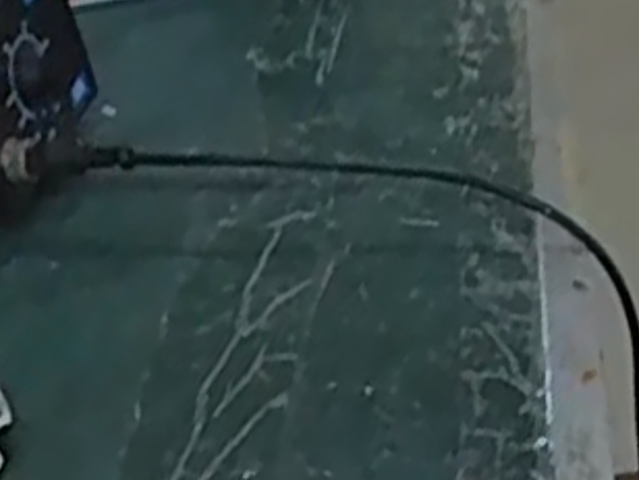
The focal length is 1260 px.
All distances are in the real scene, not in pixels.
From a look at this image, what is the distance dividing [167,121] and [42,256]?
13.1 centimetres

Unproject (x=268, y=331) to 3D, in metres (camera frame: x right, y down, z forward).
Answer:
(-0.021, 0.037, 0.513)

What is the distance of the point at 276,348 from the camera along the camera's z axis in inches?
19.89

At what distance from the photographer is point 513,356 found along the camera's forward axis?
1.580 ft

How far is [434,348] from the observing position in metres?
0.493

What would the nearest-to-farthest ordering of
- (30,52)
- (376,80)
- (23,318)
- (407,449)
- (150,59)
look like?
(407,449) < (23,318) < (30,52) < (376,80) < (150,59)

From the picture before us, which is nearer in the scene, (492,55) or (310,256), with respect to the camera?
(310,256)

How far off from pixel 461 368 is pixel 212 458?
0.333 feet

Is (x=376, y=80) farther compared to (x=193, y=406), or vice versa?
(x=376, y=80)

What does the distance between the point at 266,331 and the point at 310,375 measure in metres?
0.032

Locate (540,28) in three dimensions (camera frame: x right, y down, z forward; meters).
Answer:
(0.119, -0.113, 0.685)

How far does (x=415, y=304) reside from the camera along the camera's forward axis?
1.692 feet

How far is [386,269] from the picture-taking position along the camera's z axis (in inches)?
21.19

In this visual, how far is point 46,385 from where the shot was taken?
19.42 inches

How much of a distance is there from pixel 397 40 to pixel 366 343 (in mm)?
245

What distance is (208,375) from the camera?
494 millimetres

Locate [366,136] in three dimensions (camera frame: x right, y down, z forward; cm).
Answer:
(2.3, -4.9, 61.2)

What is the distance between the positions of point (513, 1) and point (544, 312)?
10.52 inches

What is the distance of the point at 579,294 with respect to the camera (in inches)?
20.22

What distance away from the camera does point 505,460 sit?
443 millimetres

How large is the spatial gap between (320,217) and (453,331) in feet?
0.339

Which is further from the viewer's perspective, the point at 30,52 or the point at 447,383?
the point at 30,52

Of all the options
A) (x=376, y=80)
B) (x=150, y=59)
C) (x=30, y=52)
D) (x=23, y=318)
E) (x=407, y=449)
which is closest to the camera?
(x=407, y=449)
